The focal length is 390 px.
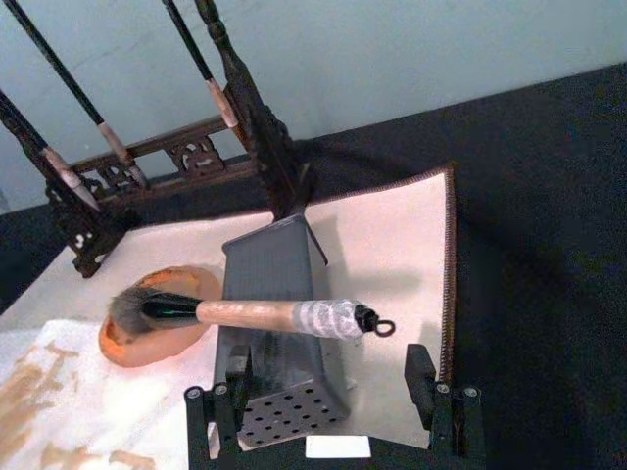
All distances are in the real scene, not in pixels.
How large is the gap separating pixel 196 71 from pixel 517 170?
374mm

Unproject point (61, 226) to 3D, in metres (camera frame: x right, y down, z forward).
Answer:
(-0.265, -0.009, 0.406)

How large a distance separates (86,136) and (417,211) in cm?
53.4

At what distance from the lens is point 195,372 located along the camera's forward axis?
260 millimetres

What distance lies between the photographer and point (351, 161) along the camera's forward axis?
1.267 ft

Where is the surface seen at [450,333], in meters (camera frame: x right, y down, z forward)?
(0.074, 0.052, 0.204)

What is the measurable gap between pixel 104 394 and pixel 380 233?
0.764 feet

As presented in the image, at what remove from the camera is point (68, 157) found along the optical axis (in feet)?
2.057

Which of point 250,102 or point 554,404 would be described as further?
point 250,102

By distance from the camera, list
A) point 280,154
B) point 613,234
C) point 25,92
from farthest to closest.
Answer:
point 25,92 → point 280,154 → point 613,234

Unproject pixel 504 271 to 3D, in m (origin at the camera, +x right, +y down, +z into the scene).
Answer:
(0.112, 0.021, 0.223)

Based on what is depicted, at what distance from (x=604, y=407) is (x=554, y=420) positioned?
0.067ft

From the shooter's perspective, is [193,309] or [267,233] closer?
[193,309]

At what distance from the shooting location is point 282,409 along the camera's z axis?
178mm

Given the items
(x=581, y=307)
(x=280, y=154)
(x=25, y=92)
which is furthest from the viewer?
(x=25, y=92)

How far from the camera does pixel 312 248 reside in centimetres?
25.2

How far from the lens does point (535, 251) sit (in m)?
0.225

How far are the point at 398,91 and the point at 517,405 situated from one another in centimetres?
33.4

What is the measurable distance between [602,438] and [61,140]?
721 mm

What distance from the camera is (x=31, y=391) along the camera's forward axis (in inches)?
12.00

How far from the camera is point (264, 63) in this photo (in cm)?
43.3

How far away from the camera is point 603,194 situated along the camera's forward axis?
23.4 centimetres

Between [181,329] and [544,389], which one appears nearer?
[544,389]
